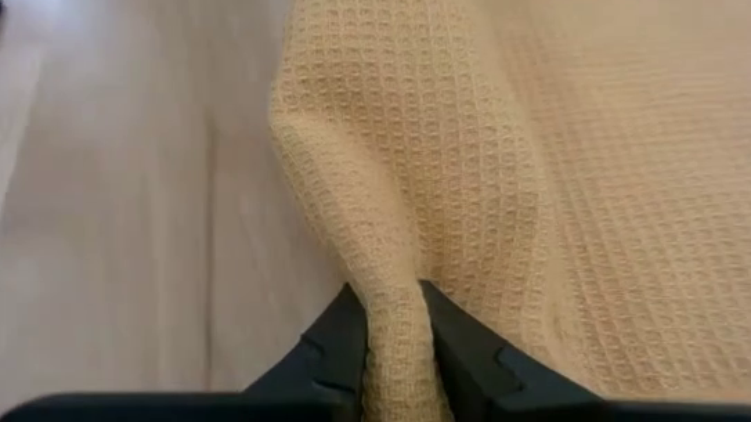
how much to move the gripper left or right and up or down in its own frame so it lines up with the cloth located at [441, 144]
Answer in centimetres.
1.2 centimeters right and 3.5 centimeters up
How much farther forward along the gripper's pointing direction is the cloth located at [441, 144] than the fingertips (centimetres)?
1.2 centimeters
